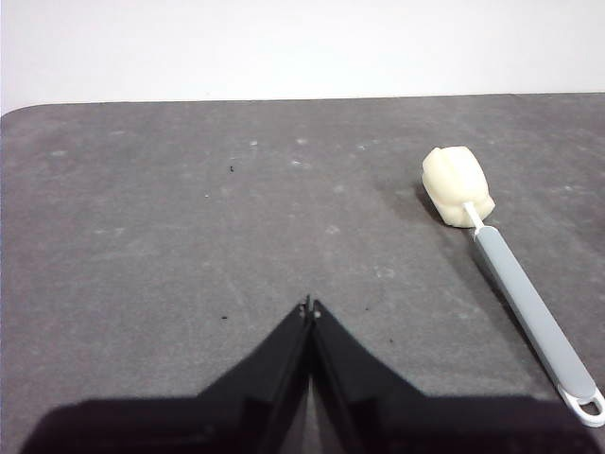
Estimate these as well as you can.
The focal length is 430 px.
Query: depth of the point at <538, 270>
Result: 13.8 in.
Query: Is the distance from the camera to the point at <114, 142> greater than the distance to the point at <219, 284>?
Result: Yes.
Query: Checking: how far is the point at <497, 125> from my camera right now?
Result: 25.4 in.
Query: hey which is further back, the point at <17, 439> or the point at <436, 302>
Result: The point at <436, 302>.
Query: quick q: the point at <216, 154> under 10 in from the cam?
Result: No.
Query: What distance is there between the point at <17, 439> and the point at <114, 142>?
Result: 16.3 in.
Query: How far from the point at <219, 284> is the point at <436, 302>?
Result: 6.3 in.
